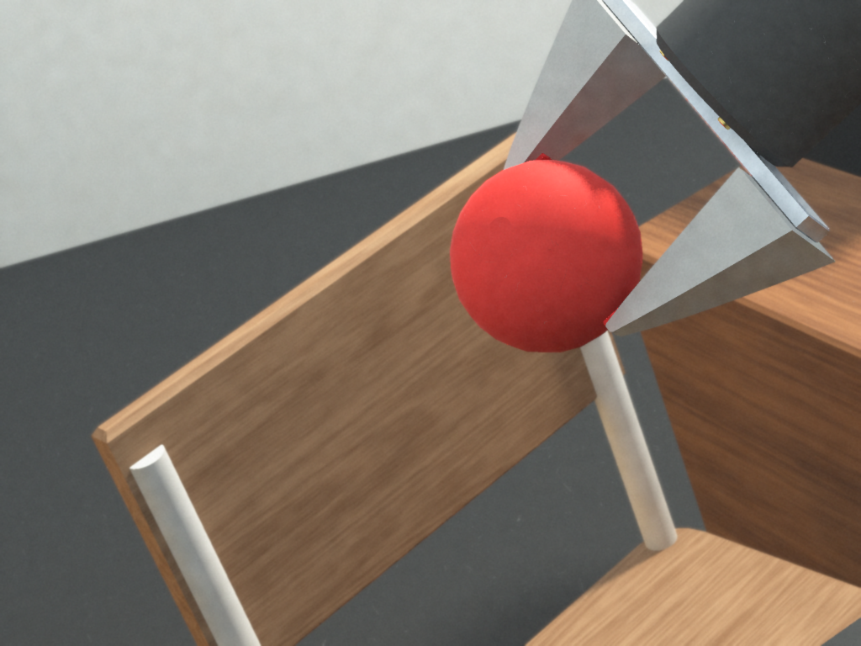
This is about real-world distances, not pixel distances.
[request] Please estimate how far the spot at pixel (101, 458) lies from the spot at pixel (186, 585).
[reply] 5.8 feet
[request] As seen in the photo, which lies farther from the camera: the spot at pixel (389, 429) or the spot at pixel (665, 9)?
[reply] the spot at pixel (665, 9)
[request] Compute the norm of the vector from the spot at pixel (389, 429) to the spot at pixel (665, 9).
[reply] 7.4 feet
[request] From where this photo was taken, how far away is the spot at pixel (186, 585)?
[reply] 4.3 feet
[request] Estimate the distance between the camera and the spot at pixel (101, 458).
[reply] 10.1 feet
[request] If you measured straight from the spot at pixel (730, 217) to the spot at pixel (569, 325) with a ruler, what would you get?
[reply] 0.2 feet
